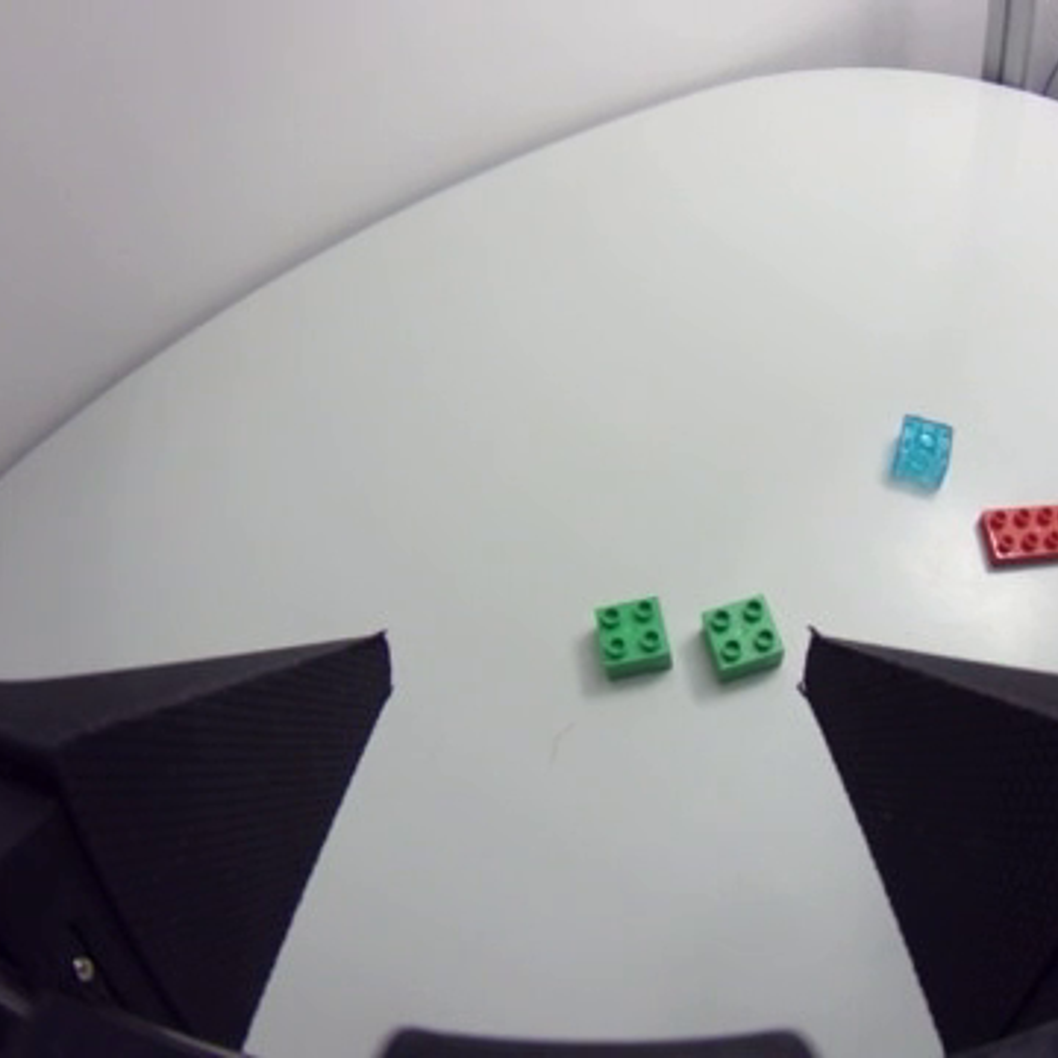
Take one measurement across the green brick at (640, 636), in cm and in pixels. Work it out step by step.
Physical size ≈ 3.3 cm
Endpoints: (596, 644), (666, 632)
Size in the image = sqrt((666 - 596)^2 + (644 - 632)^2) = 71 px
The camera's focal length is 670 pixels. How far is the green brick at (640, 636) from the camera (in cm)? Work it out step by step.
Distance = focal length * physical size / size in the image = 670 * 3.3 / 71 = 31.1 cm
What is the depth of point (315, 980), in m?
0.231
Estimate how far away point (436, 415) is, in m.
0.443
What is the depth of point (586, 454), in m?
0.401
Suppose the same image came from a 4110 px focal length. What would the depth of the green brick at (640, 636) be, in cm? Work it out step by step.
Distance = focal length * physical size / size in the image = 4110 * 3.3 / 71 = 191.0 cm
